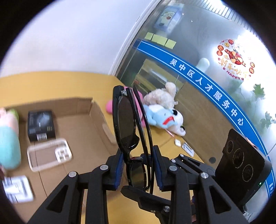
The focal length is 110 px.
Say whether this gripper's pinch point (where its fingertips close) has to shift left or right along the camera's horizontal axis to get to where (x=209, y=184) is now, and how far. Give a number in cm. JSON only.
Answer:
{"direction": "right", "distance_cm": 5.2}

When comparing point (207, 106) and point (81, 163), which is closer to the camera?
point (81, 163)

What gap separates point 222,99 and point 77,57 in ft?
3.413

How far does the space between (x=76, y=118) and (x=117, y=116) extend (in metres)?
0.361

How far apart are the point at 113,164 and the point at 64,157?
10.33 inches

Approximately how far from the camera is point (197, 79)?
58.7cm

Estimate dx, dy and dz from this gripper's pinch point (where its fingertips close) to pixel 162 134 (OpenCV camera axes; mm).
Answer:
(140, 52, 485)

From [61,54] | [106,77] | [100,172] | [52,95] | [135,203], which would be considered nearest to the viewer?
[100,172]

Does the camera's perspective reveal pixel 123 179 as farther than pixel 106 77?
No

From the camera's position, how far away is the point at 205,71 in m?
0.539

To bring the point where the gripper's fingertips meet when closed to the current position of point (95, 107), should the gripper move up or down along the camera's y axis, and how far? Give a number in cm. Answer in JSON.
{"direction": "up", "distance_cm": 8.0}

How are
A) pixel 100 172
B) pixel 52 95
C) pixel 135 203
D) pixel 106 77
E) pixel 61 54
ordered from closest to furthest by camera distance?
pixel 100 172, pixel 135 203, pixel 52 95, pixel 61 54, pixel 106 77

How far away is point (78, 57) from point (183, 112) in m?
0.868

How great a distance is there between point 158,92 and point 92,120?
14.67 inches

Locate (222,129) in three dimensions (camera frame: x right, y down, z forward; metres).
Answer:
(0.543, 0.063, 0.530)

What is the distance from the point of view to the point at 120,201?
0.239m

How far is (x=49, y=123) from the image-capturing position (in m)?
0.246

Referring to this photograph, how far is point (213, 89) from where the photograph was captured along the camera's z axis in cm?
53.1

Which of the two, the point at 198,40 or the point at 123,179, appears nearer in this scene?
the point at 123,179

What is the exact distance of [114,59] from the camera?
2.774 feet

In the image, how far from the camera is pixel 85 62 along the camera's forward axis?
2.226ft

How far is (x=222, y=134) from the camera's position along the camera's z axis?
53.4cm

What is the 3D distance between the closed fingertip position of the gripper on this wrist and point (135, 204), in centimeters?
25.6

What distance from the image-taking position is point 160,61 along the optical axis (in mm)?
730

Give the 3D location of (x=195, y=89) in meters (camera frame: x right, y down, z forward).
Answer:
(0.374, -0.201, 0.611)

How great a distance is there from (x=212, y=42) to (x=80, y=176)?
2.869 feet

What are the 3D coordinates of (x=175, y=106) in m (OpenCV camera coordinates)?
(0.260, -0.096, 0.729)
